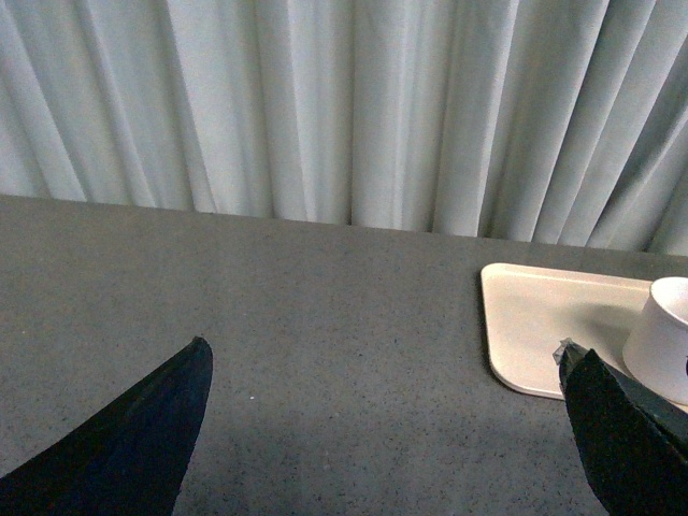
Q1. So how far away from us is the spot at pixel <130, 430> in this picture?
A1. 0.069 meters.

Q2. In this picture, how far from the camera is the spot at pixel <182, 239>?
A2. 0.663 meters.

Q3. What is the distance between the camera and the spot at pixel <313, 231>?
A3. 0.698 meters.

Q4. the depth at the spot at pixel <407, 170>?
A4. 0.660 meters.

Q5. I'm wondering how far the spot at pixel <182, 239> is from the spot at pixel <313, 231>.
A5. 0.204 meters.

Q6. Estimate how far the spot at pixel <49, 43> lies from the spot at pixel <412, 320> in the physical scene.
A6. 0.644 meters.

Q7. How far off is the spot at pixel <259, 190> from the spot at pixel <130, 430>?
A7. 0.677 meters.

